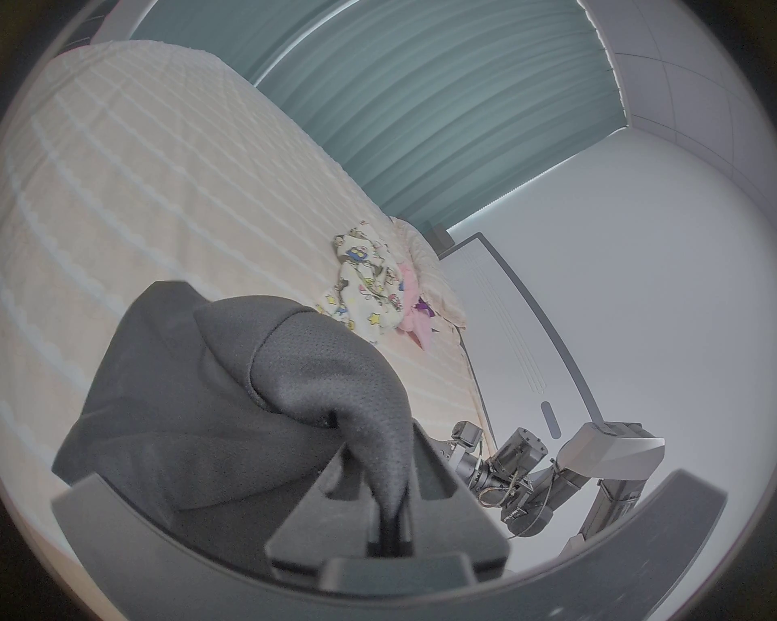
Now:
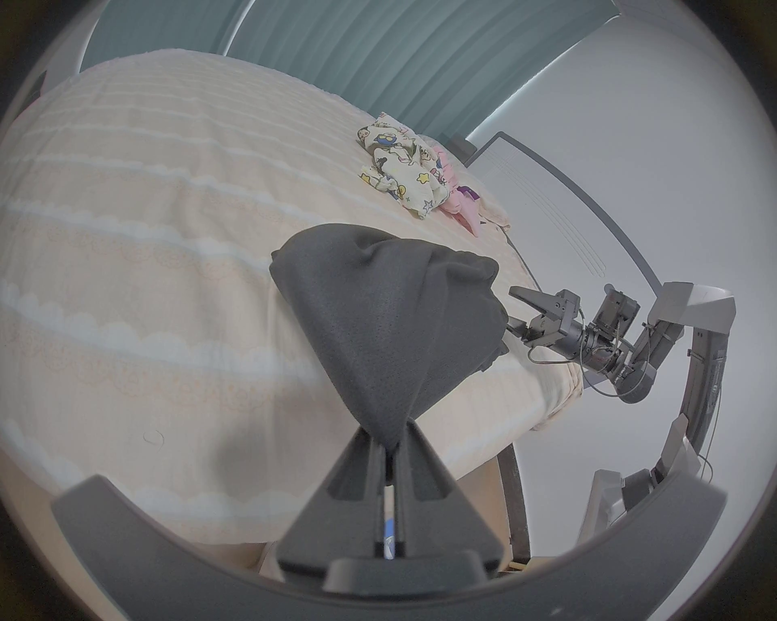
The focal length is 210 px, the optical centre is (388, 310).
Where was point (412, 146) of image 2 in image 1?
[380, 266]
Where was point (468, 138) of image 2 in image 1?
[449, 230]
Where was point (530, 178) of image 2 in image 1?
[495, 285]
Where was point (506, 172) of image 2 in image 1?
[474, 273]
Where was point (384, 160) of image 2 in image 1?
[346, 284]
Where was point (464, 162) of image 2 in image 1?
[439, 254]
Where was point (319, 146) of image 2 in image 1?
[285, 261]
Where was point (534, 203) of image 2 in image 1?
[492, 310]
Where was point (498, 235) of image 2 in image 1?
[452, 337]
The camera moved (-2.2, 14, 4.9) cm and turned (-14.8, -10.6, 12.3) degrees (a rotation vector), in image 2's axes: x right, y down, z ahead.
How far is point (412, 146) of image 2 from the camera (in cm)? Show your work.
Match in image 1: (380, 266)
Lens distortion: too large to triangulate
Depth by eye ~ 39.2 cm
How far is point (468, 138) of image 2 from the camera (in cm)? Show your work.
Match in image 1: (449, 230)
Lens distortion: too large to triangulate
Depth by eye ~ 128.8 cm
